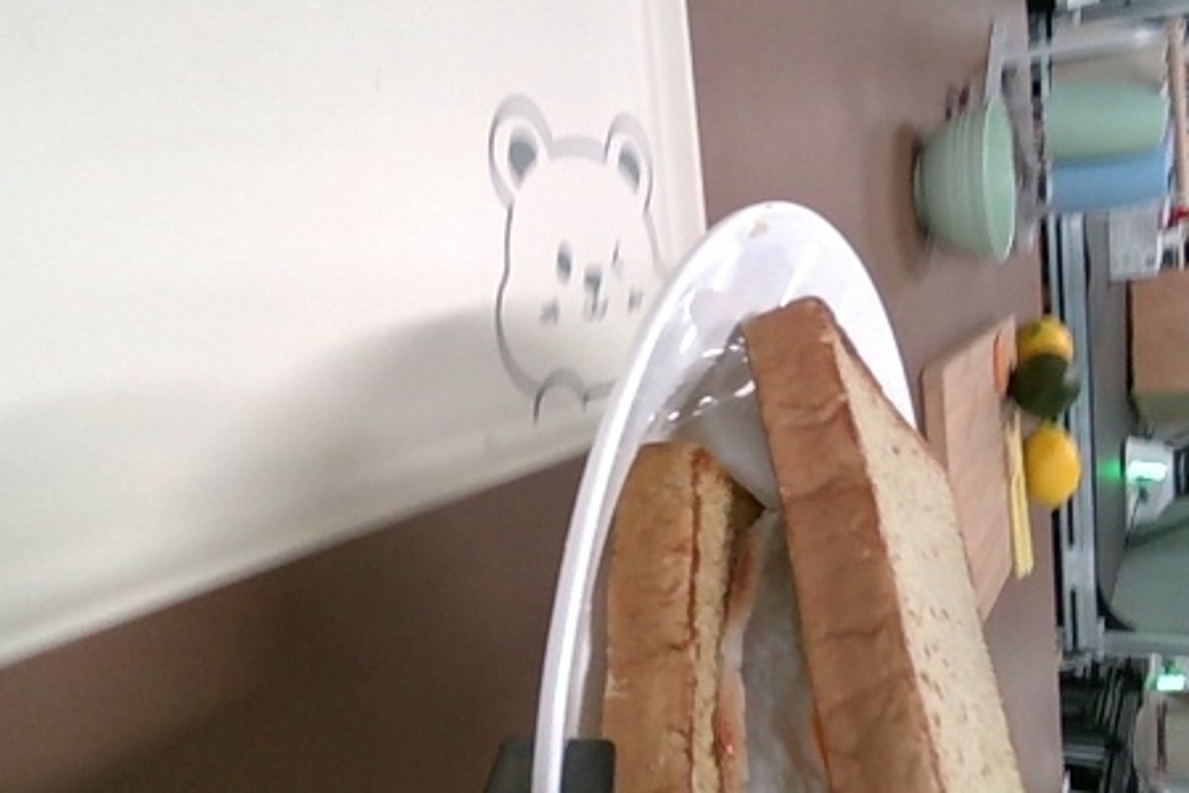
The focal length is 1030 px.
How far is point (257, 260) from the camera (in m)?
0.232
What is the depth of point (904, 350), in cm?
73.2
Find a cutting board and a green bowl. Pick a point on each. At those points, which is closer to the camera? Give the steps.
Cutting board: pixel (963, 397), depth ≈ 84.4 cm
Green bowl: pixel (963, 175), depth ≈ 75.2 cm
Depths: 75.2 < 84.4
Closer: green bowl
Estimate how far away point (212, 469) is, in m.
0.219
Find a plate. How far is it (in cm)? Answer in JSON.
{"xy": [775, 255], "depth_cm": 22.0}
